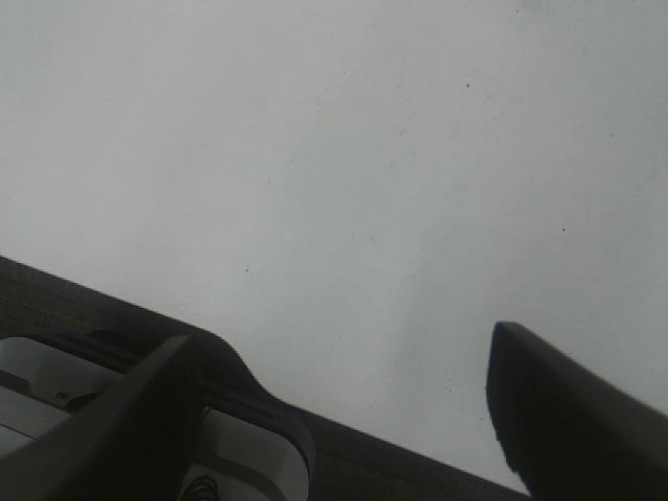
What is the distance between the camera and point (165, 61)?
(1) 0.093 meters
(2) 0.048 meters
(3) 0.182 meters
(4) 0.357 meters
(4)
i need the depth for point (555, 138)
(1) 0.743 meters
(2) 0.071 meters
(3) 0.340 meters
(4) 0.155 meters
(3)
distance from camera to point (197, 41)?
(1) 0.102 meters
(2) 0.191 meters
(3) 0.358 meters
(4) 0.055 meters
(3)
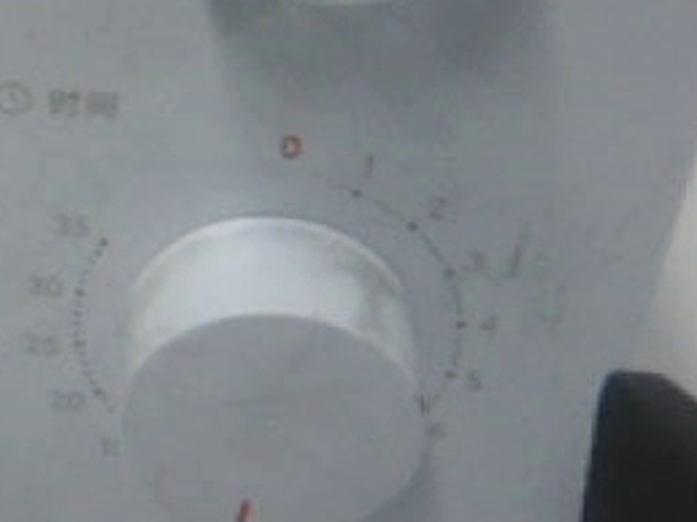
What is the distance between the camera and point (244, 347)?
(1) 0.293 meters
(2) 1.075 meters
(3) 0.153 meters
(4) 0.561 meters
(3)
i need the depth for point (509, 109)
(1) 0.155 meters
(2) 0.426 meters
(3) 0.257 meters
(4) 0.706 meters
(1)
distance from camera to point (522, 455)?
(1) 0.328 meters
(2) 0.188 meters
(2)
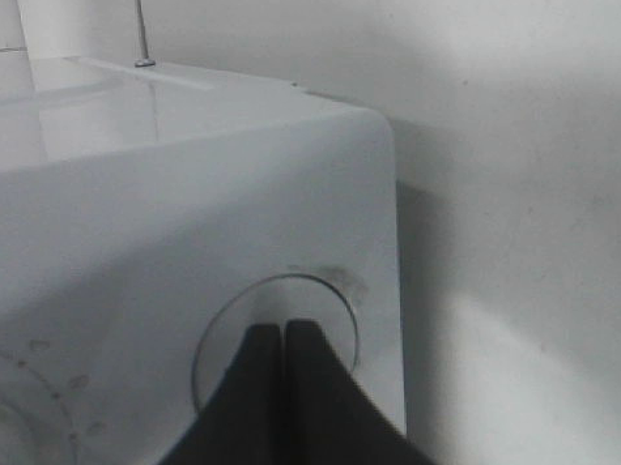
What is the distance between the camera and point (476, 35)?
(1) 0.201 meters
(2) 0.127 meters
(2)
i need the depth for point (263, 128)
(1) 0.113 meters
(2) 0.178 meters
(1)
distance from camera to point (118, 103)?
(1) 0.886 meters
(2) 0.279 meters
(3) 0.497 meters
(4) 0.157 meters
(4)
